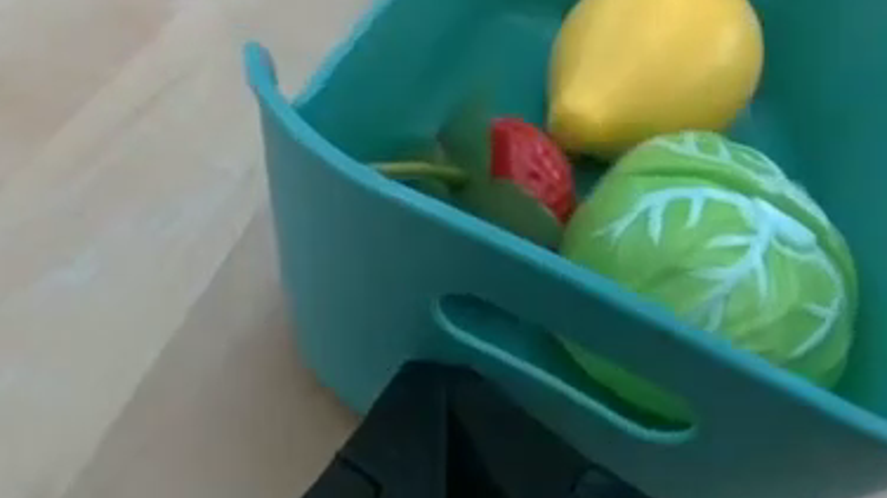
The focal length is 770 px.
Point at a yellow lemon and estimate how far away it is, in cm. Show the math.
Pixel: (659, 53)
Edges: (550, 78), (759, 29)
Size in the image = sqrt((759 - 550)**2 + (78 - 29)**2) = 215 px
Real size ~ 4.4 cm
Distance = focal length * real size / size in the image = 770 * 4.4 / 215 = 15.8 cm
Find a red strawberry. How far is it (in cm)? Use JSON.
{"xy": [534, 166], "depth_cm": 13.6}
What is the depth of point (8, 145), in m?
0.160
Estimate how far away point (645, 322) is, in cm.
7.9
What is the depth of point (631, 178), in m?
0.126
